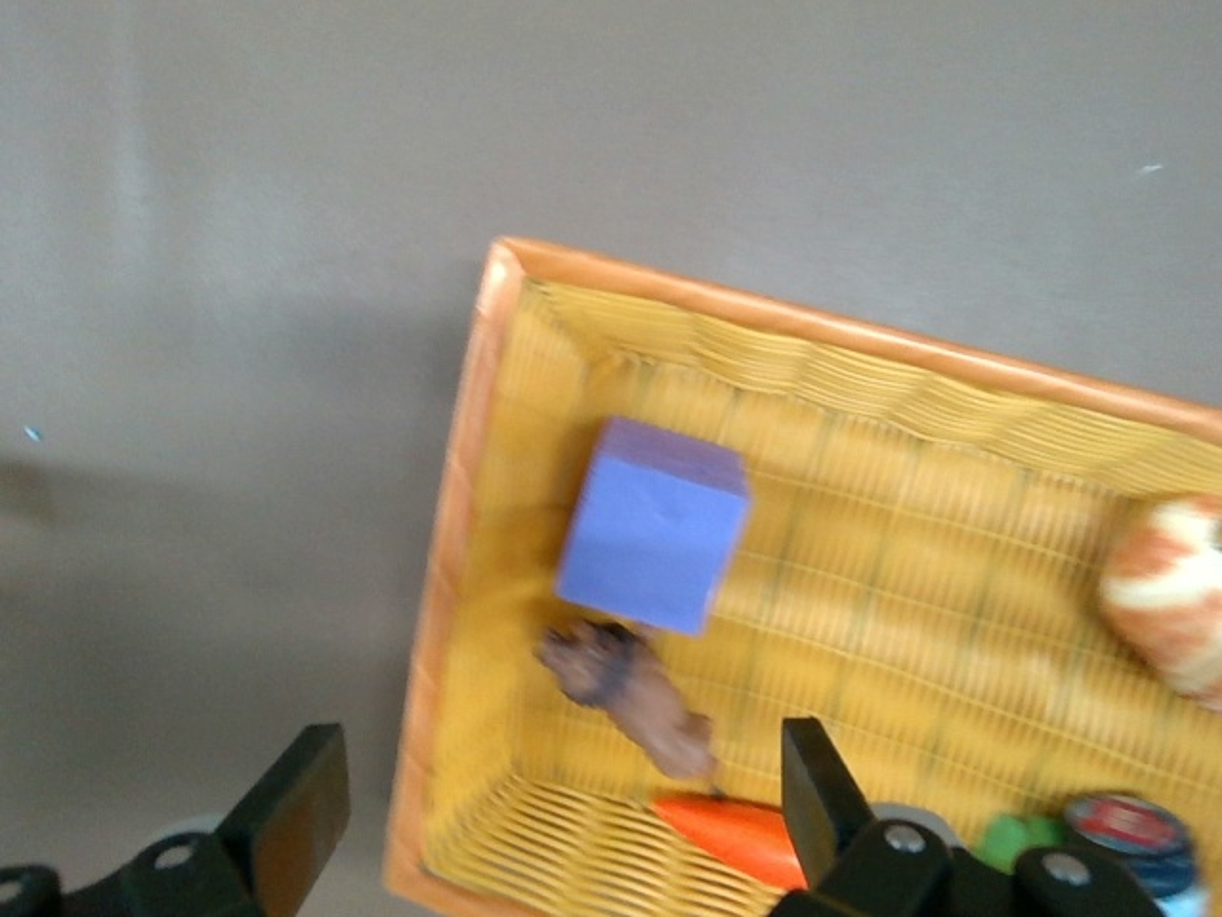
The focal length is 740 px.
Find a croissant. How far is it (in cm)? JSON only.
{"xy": [1171, 593], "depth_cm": 28.1}
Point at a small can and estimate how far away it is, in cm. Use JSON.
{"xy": [1125, 833], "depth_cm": 31.2}
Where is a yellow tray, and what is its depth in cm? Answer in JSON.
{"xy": [459, 572], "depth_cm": 28.9}
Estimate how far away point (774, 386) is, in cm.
31.5
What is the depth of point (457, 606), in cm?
29.5
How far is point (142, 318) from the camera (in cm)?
36.6
